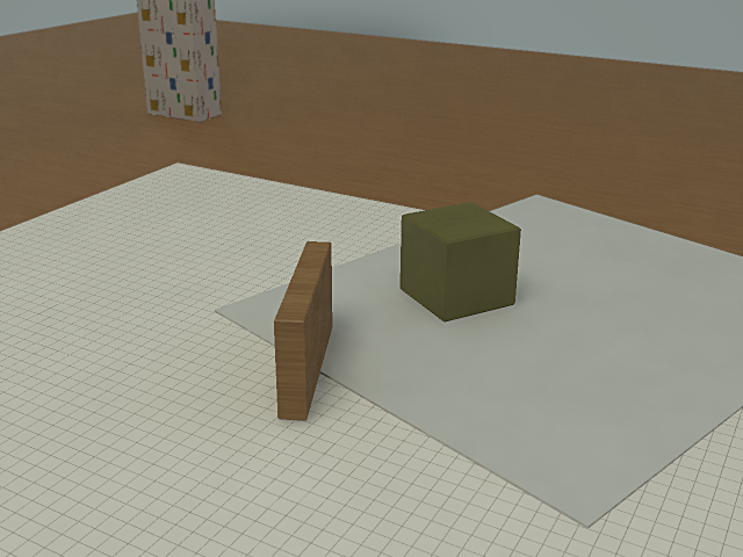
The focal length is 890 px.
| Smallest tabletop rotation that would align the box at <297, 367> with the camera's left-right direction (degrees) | 85 |
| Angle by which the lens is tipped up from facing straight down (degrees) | 66 |
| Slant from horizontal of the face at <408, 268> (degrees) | 90 |
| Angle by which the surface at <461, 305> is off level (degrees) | 90 |
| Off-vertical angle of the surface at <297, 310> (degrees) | 90 |
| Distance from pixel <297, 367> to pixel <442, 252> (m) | 0.149 |
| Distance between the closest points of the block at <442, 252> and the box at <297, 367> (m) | 0.068 |
